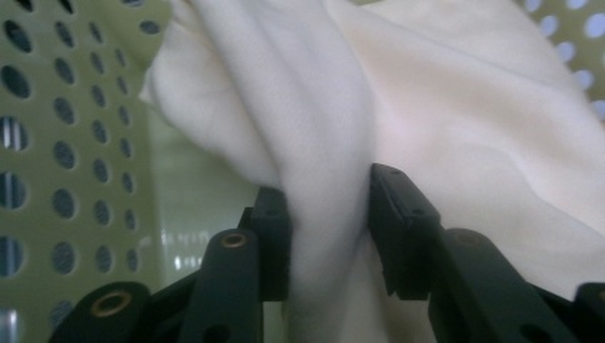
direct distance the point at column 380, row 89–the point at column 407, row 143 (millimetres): 23
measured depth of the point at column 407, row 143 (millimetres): 102
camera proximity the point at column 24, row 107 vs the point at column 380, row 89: point at column 24, row 107
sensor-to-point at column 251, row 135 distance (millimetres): 92
